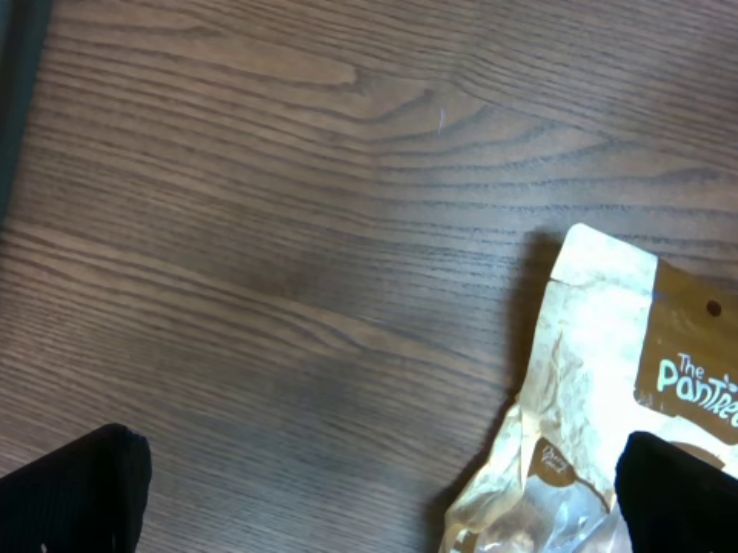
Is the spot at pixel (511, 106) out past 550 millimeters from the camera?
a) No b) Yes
a
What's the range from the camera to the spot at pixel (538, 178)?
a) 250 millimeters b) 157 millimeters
a
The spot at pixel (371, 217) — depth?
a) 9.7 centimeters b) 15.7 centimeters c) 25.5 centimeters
c
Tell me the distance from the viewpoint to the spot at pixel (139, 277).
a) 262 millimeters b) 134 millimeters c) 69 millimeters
a
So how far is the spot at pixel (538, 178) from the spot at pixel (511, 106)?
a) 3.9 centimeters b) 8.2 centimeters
a
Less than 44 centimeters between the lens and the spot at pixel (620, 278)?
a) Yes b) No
a
